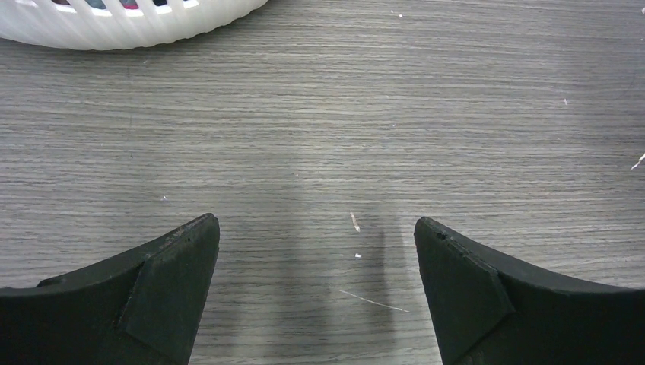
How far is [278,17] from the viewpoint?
0.211 meters

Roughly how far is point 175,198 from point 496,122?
192mm

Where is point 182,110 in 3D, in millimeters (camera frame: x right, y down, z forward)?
(-79, -42, 186)

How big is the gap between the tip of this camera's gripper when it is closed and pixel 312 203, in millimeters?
28

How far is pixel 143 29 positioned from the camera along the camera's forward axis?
15.5cm

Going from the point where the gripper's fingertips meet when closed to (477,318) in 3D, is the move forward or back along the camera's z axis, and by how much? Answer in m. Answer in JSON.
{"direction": "back", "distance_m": 0.059}

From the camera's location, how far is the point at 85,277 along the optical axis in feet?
0.259

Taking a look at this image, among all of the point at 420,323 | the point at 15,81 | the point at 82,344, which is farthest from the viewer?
the point at 15,81

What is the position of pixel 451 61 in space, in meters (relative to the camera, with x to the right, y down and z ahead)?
(0.084, -0.080, 0.212)

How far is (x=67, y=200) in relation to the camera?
0.544ft

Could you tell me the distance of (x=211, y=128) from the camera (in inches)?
7.24

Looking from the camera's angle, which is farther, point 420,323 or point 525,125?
point 525,125

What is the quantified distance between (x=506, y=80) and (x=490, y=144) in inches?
1.97

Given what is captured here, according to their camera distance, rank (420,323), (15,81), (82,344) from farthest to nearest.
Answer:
1. (15,81)
2. (420,323)
3. (82,344)

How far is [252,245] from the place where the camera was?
0.167 m

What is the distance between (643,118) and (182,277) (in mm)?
284

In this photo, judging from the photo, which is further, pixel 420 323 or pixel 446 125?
pixel 446 125

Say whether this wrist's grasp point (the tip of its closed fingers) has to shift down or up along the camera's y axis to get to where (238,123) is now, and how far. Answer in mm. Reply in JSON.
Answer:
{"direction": "up", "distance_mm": 52}

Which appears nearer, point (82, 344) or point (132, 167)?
point (82, 344)

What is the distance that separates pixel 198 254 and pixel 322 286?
0.066 meters

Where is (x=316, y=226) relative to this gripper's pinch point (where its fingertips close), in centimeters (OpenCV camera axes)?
(-0.1, 0.4, 2.3)

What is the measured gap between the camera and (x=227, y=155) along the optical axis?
0.180m

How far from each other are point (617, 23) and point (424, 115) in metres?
0.172

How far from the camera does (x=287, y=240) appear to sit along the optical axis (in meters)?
0.169

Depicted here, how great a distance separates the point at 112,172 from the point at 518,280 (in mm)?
186

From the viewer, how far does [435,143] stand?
0.633 feet

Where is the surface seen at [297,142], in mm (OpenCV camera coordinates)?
(-14, -24, 186)
